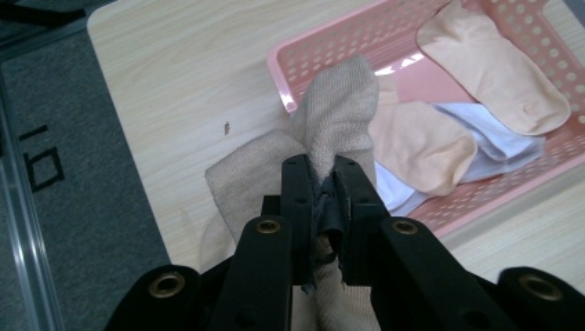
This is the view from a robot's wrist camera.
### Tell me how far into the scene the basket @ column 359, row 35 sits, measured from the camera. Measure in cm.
31 cm

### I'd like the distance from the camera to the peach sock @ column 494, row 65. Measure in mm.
345 mm

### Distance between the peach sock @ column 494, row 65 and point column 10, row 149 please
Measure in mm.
1366 mm

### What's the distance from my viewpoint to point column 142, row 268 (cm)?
92 cm

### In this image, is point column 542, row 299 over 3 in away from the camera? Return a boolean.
False

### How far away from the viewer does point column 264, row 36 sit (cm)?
37 cm

